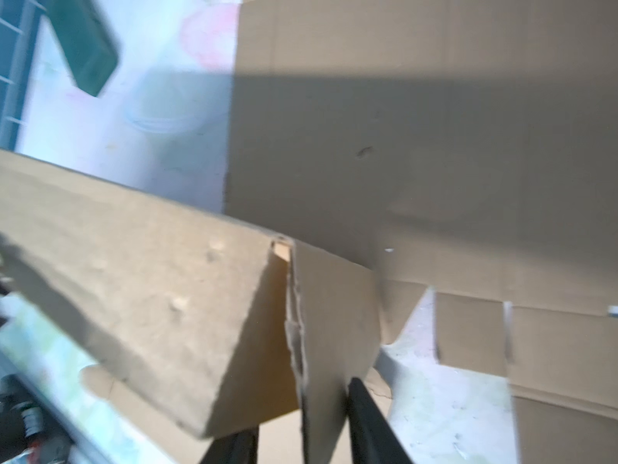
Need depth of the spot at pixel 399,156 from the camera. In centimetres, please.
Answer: Approx. 22.6 centimetres
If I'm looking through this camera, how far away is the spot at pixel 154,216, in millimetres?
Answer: Approx. 84 millimetres
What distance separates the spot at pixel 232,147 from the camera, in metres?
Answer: Approx. 0.292 metres
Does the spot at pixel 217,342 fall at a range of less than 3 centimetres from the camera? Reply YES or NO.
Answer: NO
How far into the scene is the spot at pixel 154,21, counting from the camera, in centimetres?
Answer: Approx. 36.3 centimetres
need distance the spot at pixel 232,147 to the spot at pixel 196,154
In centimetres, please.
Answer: Approx. 5.4 centimetres
